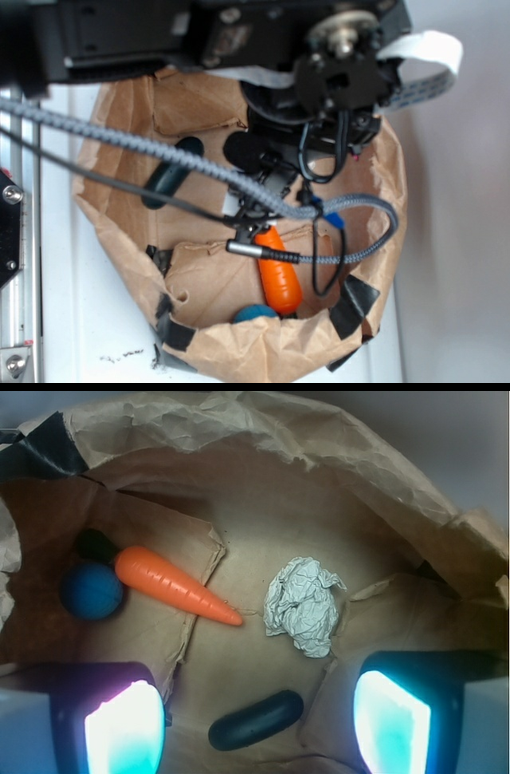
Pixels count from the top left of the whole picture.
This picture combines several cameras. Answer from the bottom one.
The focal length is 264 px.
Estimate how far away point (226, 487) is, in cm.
18.3
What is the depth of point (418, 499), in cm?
8.9
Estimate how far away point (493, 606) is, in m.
0.103
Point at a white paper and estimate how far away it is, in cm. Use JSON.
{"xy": [304, 603], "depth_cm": 16.1}
